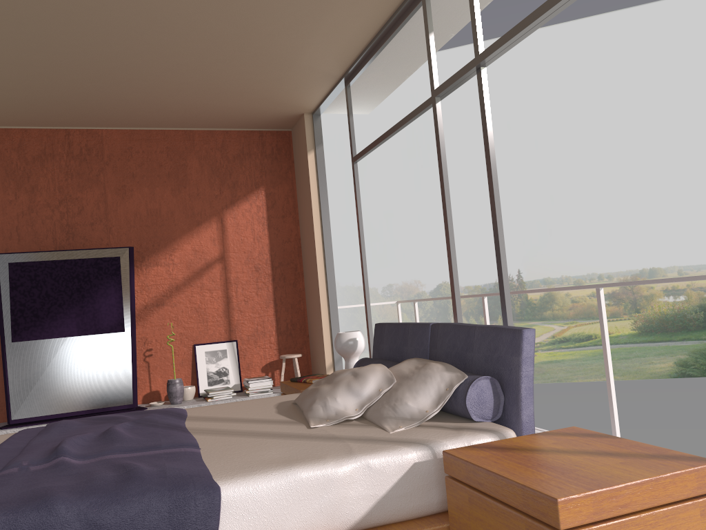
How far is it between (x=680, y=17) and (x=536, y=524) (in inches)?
921

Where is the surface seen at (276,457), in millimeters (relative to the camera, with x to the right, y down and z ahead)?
(-278, 704, 2232)

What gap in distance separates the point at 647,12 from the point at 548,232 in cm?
814

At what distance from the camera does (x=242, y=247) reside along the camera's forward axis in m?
6.74

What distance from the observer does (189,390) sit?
619cm

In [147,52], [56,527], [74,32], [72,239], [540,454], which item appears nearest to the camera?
[56,527]

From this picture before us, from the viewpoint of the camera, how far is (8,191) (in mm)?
6039

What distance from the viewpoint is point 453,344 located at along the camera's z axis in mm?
3019

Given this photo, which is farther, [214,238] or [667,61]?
[667,61]

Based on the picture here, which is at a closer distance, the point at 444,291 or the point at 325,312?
the point at 325,312

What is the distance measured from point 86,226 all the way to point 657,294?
19.3 m

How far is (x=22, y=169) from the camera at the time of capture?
6093mm

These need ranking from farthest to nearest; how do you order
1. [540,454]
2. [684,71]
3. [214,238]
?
[684,71]
[214,238]
[540,454]

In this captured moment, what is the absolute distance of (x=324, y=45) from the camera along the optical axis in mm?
4865

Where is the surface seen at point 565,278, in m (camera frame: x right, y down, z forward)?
(7.47, 0.47, 21.55)

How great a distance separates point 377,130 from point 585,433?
895 inches

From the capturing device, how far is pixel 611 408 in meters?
3.70

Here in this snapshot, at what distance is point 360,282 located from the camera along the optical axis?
2421 centimetres

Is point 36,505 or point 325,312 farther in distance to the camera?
point 325,312

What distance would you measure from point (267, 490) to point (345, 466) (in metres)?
0.28

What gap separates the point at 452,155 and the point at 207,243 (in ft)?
58.1

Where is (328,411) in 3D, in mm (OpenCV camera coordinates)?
(-113, 678, 2828)

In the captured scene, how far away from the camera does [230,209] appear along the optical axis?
6.74m
